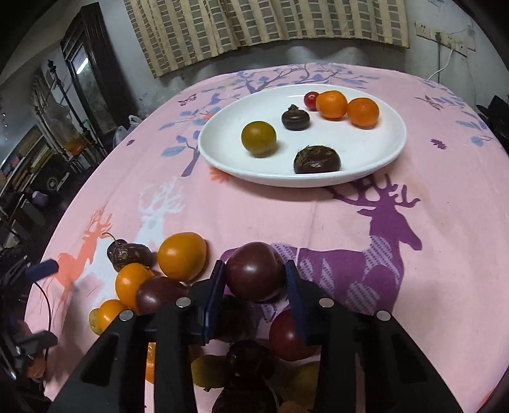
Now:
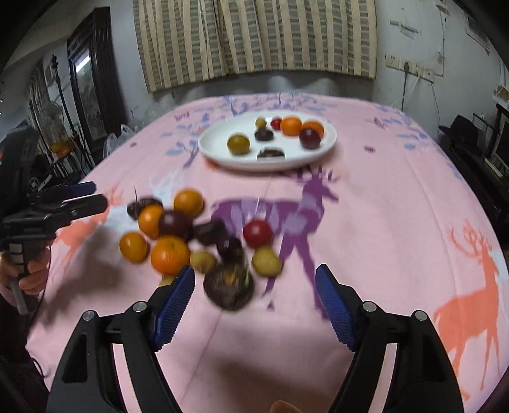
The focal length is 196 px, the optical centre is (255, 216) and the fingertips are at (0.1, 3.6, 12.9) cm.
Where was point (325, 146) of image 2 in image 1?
[394, 143]
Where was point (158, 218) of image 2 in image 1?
[137, 289]
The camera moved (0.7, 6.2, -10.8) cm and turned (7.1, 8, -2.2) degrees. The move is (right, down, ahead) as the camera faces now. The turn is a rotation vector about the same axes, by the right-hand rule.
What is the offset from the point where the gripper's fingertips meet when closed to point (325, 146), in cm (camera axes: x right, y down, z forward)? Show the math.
Same point in image 1: (394, 143)
Lens distortion: too large to triangulate
Depth by eye ≈ 27.1 cm
Right of the camera ≈ 10.6 cm
Down from the camera ≈ -10.6 cm
Offset = (right, down, depth) - fingertips = (10.6, -10.6, 27.1) - (0.1, 3.6, 12.9) = (10.5, -14.2, 14.2) cm
Between the fingers? no
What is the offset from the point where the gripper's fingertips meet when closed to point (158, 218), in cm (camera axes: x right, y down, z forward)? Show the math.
Same point in image 1: (137, 289)
Lens distortion: too large to triangulate
Depth by eye ≈ 21.1 cm
Right of the camera ≈ -11.4 cm
Down from the camera ≈ 0.2 cm
Offset = (right, down, depth) - fingertips = (-11.4, 0.2, 21.1) - (0.1, 3.6, 12.9) = (-11.5, -3.4, 8.2) cm
Between the fingers? no
